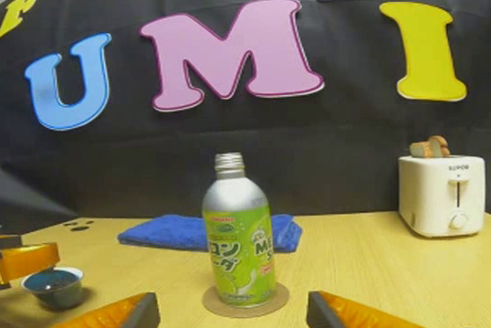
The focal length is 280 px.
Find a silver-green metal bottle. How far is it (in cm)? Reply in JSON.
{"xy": [235, 208], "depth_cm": 25.0}
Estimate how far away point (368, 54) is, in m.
0.425
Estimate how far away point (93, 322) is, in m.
0.102
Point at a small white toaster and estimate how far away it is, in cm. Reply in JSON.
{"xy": [442, 181], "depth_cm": 34.5}
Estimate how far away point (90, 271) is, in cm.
37.9
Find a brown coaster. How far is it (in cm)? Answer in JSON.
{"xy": [211, 300], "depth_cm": 29.4}
